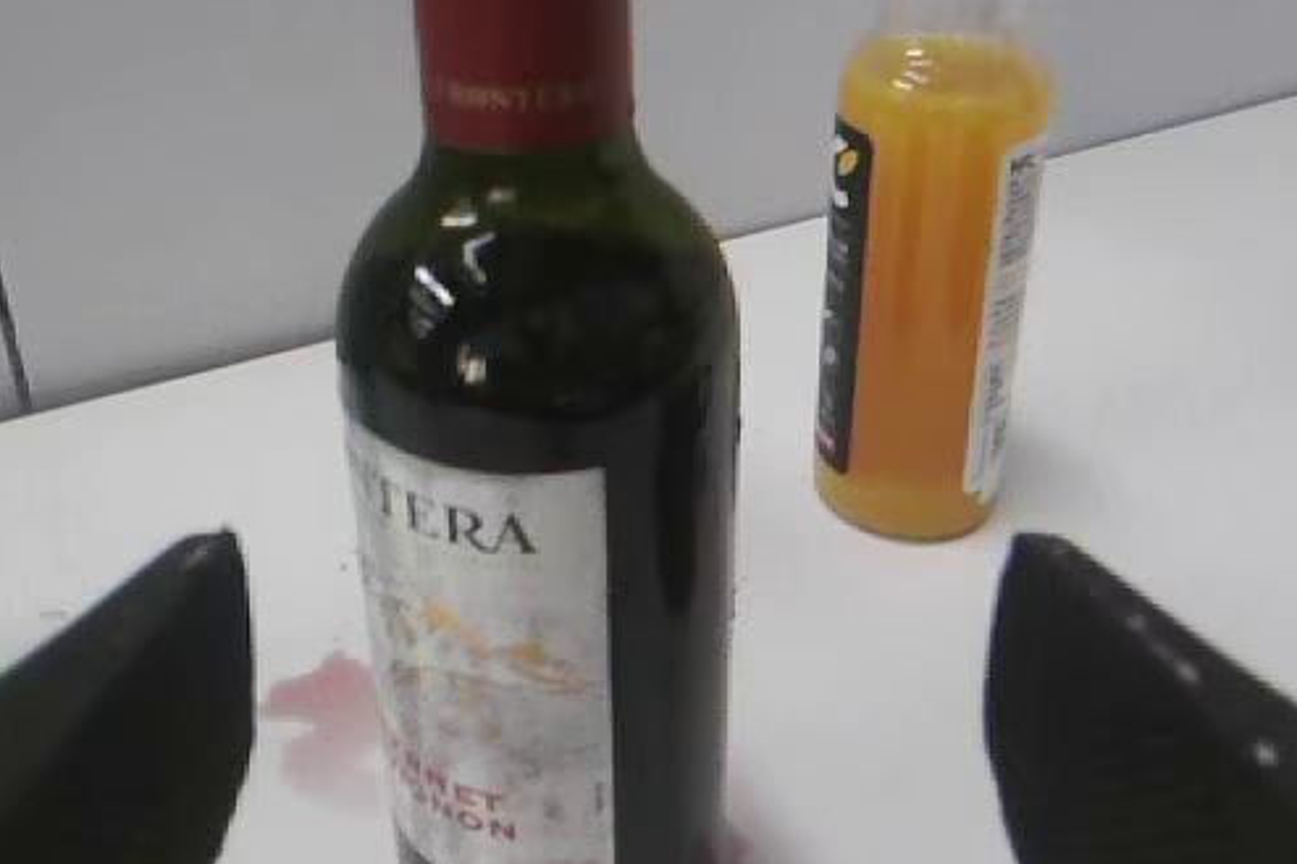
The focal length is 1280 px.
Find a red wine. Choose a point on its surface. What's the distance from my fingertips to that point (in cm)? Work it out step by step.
Where the fingertips would meet: at (617, 634), depth ≈ 12.0 cm
Red wine: at (534, 321), depth ≈ 18.3 cm
Ahead = object depth - fingertip depth = 18.3 - 12.0 = 6.3 cm
Right of the fingertips ≈ -1.1 cm
Down from the fingertips ≈ -2.7 cm
Total distance = sqrt(ahead^2 + right^2 + down^2) = sqrt(6.3^2 + (-1.1)^2 + (-2.7)^2) = 6.9 cm
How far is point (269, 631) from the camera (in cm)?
35.2
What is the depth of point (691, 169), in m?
0.527
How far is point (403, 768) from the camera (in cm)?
23.1
